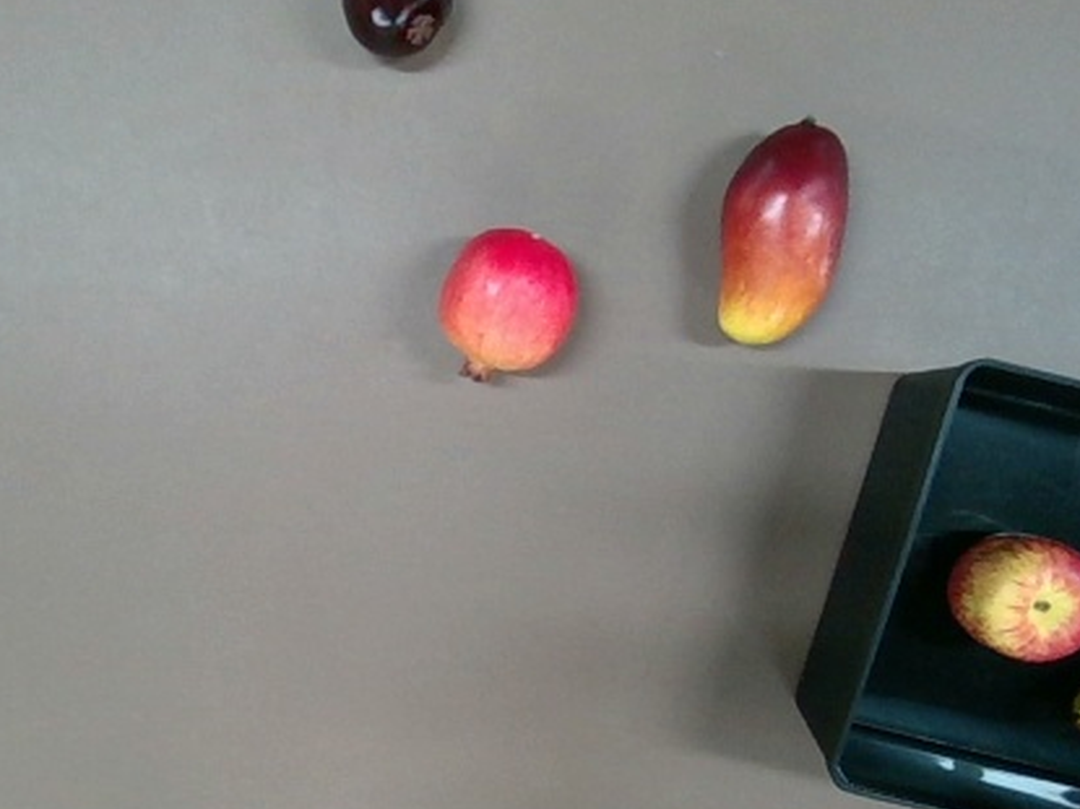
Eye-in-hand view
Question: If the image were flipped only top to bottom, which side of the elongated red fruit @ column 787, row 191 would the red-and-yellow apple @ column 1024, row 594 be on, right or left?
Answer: right

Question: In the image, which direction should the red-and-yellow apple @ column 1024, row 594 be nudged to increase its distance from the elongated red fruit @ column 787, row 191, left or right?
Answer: right

